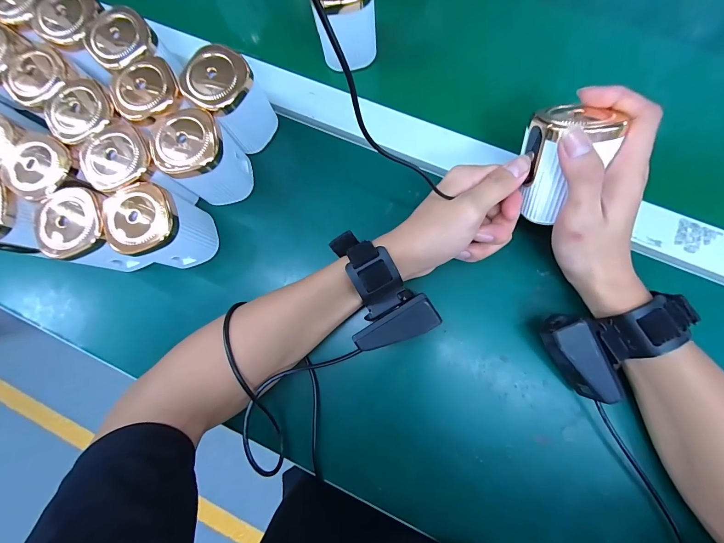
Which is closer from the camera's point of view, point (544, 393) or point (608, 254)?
point (608, 254)

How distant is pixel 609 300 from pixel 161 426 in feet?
1.095

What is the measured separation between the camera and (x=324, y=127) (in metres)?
0.317

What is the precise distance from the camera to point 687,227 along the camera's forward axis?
275 millimetres

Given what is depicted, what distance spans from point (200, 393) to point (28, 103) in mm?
295

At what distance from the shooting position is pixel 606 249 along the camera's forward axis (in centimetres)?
22.1

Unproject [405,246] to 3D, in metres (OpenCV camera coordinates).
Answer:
(0.033, -0.019, 0.238)

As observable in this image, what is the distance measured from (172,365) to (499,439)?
0.267m

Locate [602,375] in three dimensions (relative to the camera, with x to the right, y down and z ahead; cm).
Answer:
(18.0, 7.7, 23.3)

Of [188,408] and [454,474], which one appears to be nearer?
[188,408]

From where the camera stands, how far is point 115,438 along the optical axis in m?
0.199

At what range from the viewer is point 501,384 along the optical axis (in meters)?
0.275

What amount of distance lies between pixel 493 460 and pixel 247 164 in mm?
352

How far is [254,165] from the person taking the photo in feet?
1.054

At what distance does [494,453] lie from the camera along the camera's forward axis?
266 mm

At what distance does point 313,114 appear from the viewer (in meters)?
0.320

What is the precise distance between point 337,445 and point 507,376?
164 mm

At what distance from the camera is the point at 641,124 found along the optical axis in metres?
0.202

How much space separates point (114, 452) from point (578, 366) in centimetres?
32.1

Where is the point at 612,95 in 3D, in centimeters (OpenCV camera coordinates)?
(17.1, -12.0, 21.3)

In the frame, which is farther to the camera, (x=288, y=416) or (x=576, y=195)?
(x=288, y=416)
